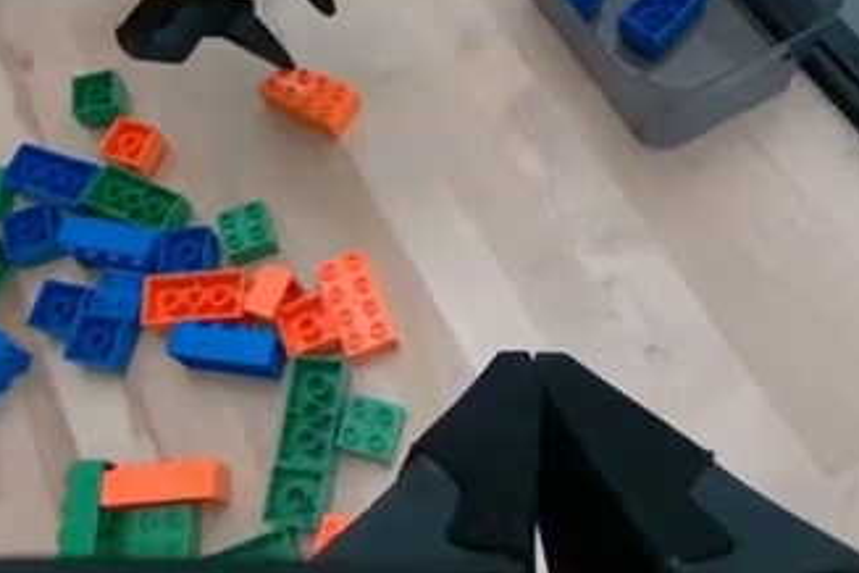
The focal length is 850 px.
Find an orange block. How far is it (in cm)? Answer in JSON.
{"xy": [135, 148], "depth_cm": 57.9}
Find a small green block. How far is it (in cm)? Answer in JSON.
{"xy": [248, 219], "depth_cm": 55.6}
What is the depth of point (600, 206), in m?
0.556
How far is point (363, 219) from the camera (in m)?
0.566
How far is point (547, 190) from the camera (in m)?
0.564
